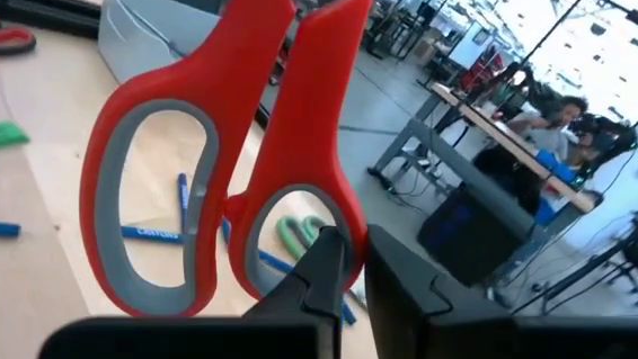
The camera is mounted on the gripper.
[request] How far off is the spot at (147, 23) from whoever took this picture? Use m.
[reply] 0.475 meters
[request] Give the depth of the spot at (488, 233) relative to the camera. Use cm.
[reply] 222.1 centimeters
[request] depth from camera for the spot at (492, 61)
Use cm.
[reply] 424.3 centimeters
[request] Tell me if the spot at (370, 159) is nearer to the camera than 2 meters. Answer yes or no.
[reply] No
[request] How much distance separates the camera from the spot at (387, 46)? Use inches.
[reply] 208.3 inches
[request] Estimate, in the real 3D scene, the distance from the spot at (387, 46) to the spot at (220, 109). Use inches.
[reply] 222.1 inches
